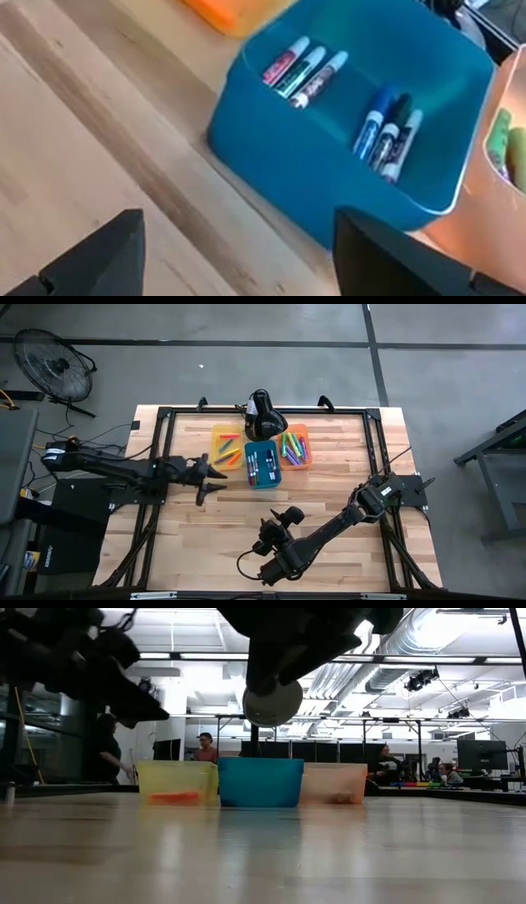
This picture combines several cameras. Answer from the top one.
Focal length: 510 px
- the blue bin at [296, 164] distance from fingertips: 15.2 centimeters.
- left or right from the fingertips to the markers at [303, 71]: Right.
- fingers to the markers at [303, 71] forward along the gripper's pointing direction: 25.1 centimeters.
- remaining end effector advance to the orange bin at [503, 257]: 15.7 centimeters.
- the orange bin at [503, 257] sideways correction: Right by 16.8 centimeters.
